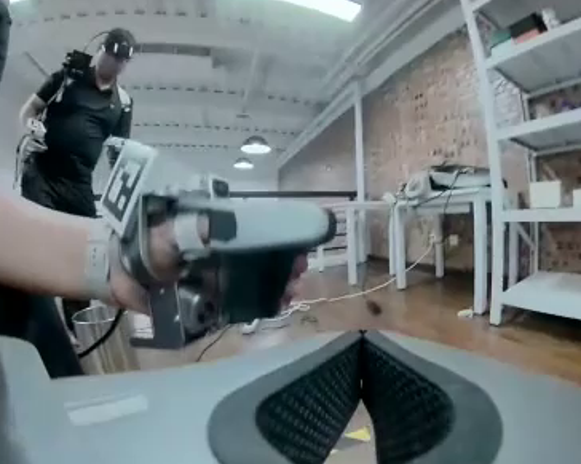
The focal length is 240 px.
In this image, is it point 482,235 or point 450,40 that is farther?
point 450,40

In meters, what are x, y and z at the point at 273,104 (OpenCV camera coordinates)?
(-0.384, -2.203, 4.013)

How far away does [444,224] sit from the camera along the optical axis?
69.82 inches

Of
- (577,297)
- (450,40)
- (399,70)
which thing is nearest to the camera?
(577,297)

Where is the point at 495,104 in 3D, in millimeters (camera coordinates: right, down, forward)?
(1404, -941, 1164)

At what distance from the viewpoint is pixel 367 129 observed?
283.4cm

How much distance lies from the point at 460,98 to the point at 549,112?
773 mm

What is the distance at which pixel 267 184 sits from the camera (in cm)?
542.5

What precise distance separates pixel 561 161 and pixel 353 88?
2755 millimetres

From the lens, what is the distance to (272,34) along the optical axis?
2.338m

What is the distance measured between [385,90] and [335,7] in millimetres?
1240

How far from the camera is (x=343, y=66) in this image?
270.8 cm

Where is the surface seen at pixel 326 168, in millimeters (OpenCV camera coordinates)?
(563, -1060, 3903)

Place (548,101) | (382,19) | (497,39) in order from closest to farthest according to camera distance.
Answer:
(497,39)
(548,101)
(382,19)

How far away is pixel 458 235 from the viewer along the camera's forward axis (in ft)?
5.362

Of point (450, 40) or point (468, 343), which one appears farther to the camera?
point (450, 40)

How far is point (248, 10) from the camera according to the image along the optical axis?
2.030 m

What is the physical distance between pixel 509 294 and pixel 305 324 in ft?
3.482

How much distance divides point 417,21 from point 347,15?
906 millimetres

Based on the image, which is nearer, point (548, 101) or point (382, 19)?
point (548, 101)

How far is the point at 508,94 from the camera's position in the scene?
105.3cm

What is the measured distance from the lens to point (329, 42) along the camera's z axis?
2.506 m

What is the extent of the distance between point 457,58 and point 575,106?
1.118 metres
